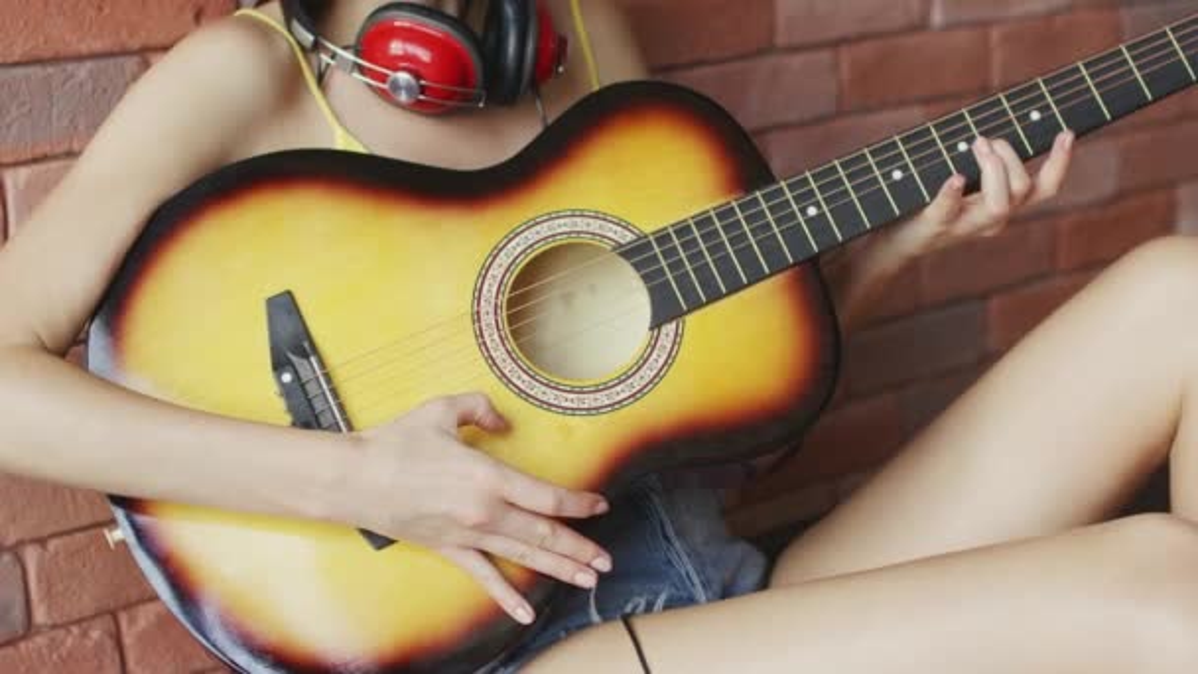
I'm curious how wide the guitar sound hole is. In cm, please. Digits only.
10
Farther one, the guitar string at (838, 192) or the brick at (769, 87)?
brick
What is the real-world size of the guitar string at (838, 192) at its longest? In cm, please. Digits only.
61
Okay, and how long is the guitar bridge? In cm, please. Digits only.
17
